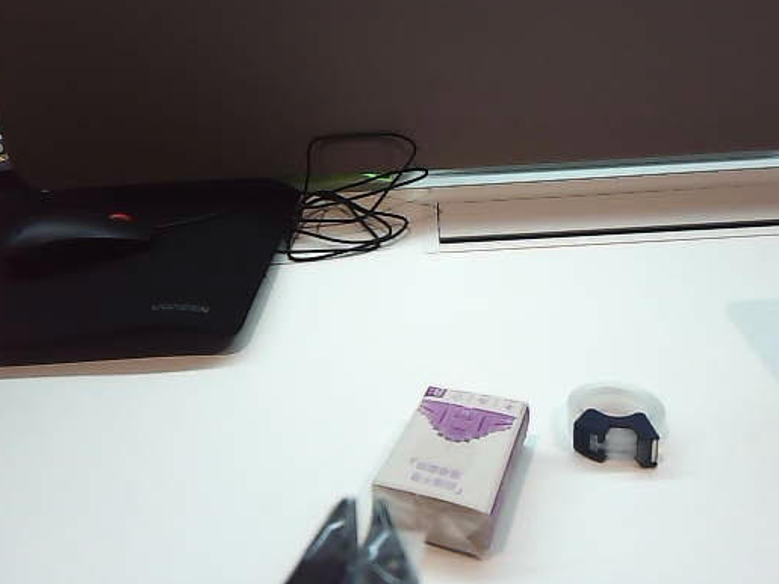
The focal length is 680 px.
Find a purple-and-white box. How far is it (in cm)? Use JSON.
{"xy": [440, 480], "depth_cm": 29.4}
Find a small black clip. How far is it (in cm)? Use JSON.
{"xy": [592, 422], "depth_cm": 33.9}
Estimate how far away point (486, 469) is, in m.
0.30
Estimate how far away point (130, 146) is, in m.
0.67
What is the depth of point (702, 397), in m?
0.38
